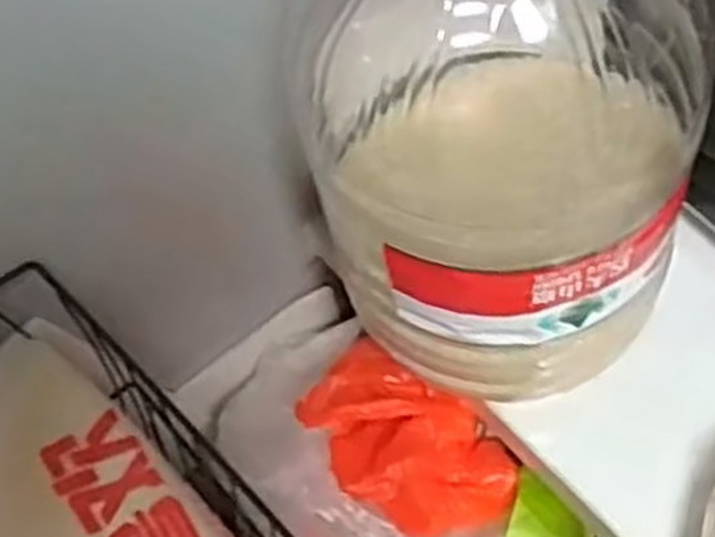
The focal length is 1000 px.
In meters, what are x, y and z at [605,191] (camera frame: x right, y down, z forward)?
(0.137, -0.042, 0.533)

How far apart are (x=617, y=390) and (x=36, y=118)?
453mm

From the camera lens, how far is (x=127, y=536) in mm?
551

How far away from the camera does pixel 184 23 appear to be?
58.8 centimetres

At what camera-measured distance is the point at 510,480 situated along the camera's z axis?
75.1 centimetres

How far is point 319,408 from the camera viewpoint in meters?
0.734

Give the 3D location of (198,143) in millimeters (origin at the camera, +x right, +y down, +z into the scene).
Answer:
(-100, -81, 656)

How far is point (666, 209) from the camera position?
0.538m

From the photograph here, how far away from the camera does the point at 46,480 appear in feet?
1.868

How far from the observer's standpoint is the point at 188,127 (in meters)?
0.644

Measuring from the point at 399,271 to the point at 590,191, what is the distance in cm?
11.4

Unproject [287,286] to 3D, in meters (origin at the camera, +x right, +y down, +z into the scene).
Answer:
(-0.055, 0.014, 0.834)

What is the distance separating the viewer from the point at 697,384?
0.723 metres

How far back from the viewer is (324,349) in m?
0.866
